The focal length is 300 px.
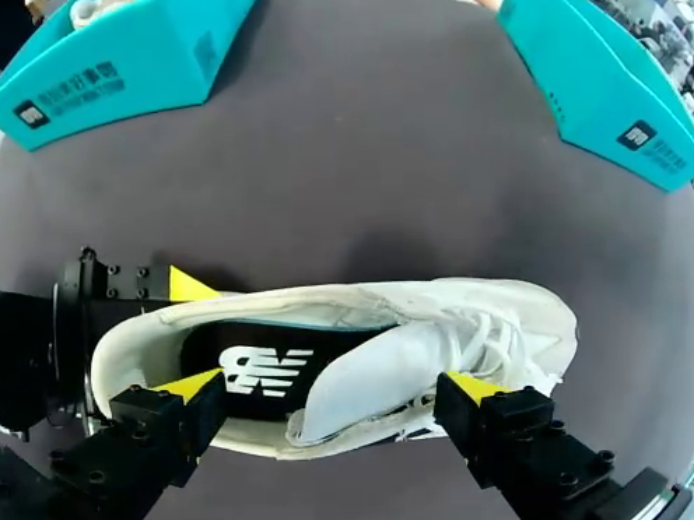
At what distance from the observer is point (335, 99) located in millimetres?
255

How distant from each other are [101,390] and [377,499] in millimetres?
204

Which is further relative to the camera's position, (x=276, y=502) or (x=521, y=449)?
(x=276, y=502)

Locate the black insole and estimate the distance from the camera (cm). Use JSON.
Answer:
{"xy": [260, 369], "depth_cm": 15.8}

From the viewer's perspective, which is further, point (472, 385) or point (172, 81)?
point (172, 81)

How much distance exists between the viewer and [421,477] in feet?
0.58

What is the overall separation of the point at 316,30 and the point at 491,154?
259mm

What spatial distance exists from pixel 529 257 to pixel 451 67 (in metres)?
0.24

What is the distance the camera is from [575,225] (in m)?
0.24

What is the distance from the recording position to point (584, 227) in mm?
242

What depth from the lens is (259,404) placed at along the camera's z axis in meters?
0.15

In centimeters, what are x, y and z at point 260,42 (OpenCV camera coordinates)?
(-10.1, -26.7, 27.7)

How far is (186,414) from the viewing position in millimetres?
76

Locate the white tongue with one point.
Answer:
(386,369)

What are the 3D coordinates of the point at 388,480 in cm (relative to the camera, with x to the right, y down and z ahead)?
(3.3, 16.6, 17.6)

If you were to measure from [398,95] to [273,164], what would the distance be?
0.474ft

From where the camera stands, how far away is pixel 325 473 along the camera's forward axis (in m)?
0.18

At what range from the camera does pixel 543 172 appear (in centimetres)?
25.3

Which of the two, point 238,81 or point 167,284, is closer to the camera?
point 167,284
